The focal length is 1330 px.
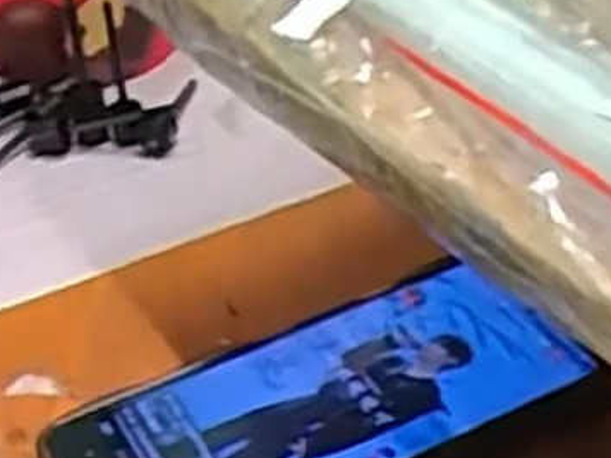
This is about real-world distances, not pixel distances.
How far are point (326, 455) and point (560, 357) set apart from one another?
8.2 centimetres

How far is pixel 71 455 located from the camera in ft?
1.30

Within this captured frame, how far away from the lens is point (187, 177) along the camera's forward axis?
54.9 cm

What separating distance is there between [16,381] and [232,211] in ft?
0.39

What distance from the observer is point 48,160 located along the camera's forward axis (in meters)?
0.56

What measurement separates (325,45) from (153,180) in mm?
234

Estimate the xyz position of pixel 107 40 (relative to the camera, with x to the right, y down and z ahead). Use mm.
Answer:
(-88, -84, 589)

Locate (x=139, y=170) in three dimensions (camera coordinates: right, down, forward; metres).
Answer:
(-0.069, -0.024, 0.555)

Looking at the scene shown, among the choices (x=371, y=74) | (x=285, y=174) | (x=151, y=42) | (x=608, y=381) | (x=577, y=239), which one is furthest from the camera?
(x=151, y=42)

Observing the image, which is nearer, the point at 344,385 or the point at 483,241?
the point at 483,241

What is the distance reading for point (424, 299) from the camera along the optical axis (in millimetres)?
437

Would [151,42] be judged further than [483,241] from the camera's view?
Yes

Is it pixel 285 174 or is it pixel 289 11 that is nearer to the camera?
pixel 289 11

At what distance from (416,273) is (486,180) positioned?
7.08 inches

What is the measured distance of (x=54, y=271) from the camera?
49.4 cm

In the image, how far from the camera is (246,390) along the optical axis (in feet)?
1.35

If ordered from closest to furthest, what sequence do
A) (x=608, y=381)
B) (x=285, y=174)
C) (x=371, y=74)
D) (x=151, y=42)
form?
(x=371, y=74)
(x=608, y=381)
(x=285, y=174)
(x=151, y=42)

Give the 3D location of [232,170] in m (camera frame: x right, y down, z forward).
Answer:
(-0.030, -0.024, 0.545)

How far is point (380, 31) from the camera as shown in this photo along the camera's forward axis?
315 millimetres

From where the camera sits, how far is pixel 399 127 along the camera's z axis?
295mm

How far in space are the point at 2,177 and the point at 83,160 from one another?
0.112 ft

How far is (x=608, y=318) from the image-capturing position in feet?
0.78

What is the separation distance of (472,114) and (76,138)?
1.021 feet
